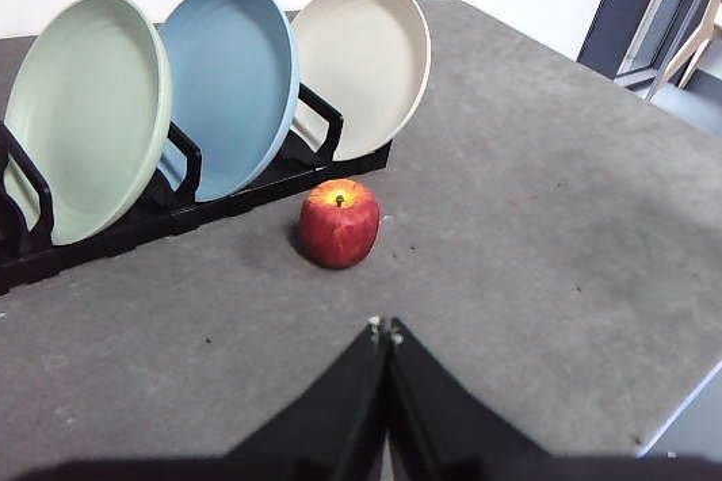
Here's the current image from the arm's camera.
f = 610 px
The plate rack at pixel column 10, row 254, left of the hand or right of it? The answer is left.
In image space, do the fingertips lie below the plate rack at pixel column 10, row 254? Yes.
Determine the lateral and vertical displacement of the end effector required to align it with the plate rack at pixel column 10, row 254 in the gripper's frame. Move 0.277 m left and 0.116 m down.
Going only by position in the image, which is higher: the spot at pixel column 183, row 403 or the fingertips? In the image, the fingertips appear higher than the spot at pixel column 183, row 403.
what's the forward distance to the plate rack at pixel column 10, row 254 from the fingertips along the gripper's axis That'd be 0.304 m.
